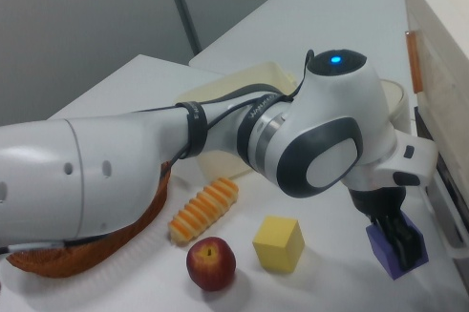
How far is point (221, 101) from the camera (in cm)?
72.2
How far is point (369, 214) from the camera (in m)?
0.769
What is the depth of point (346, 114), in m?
0.658
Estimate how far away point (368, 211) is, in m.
0.766
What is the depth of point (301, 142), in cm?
63.2
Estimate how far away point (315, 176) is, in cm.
64.1
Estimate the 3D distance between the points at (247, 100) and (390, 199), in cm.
22.7
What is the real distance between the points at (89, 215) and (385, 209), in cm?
40.0
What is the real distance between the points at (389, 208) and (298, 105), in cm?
21.2
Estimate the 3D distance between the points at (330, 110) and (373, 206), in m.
0.182
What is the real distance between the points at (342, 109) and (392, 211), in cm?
19.3
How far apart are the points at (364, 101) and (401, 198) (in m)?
0.180
